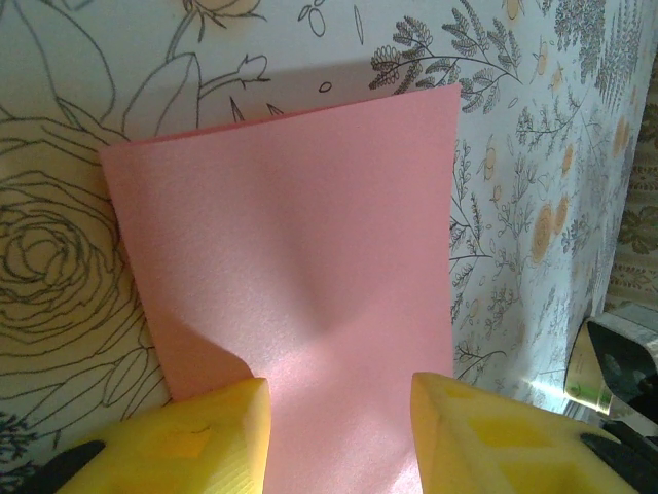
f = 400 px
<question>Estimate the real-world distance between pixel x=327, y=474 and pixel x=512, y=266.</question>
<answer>Around 6.0 in.</answer>
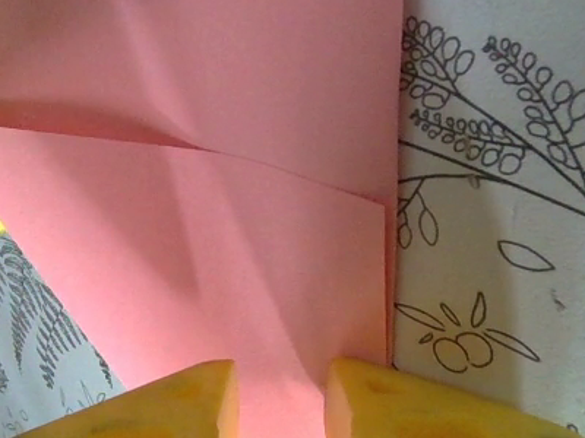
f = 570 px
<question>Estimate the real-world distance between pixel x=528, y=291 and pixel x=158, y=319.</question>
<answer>Around 2.7 in.</answer>
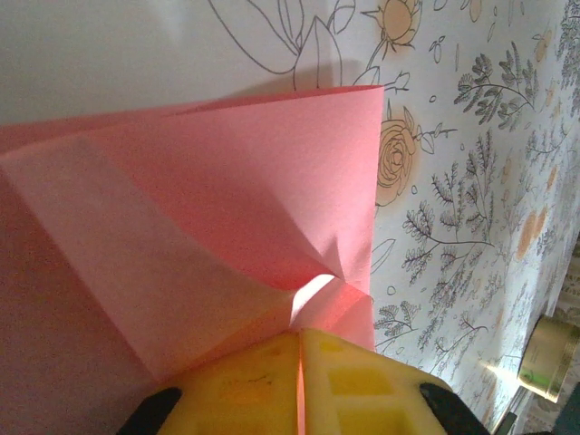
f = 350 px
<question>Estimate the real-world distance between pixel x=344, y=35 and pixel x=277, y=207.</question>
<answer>Around 1.6 in.</answer>
